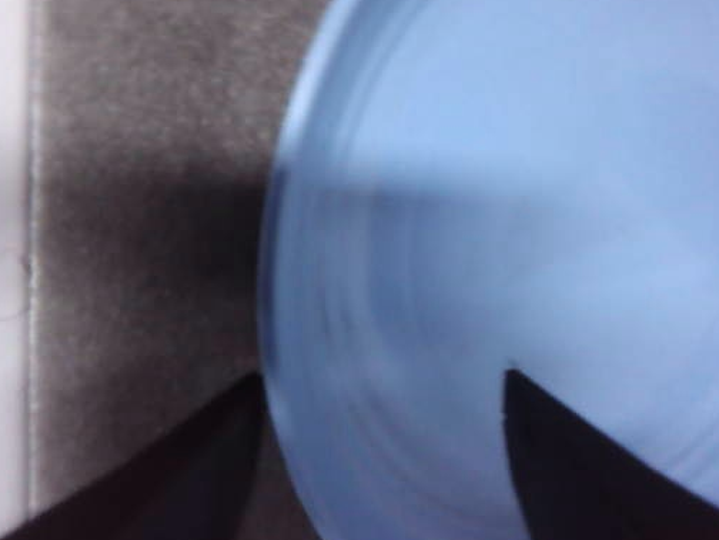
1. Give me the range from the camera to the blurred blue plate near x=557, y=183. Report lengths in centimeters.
14.5 cm.
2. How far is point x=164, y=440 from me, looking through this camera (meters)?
0.097 m.
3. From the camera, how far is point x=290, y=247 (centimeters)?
12.2 cm.
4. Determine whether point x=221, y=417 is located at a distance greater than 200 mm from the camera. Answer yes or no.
No.
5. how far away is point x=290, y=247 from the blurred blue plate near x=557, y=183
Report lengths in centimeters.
6.4 cm.
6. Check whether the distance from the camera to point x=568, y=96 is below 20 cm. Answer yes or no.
Yes.
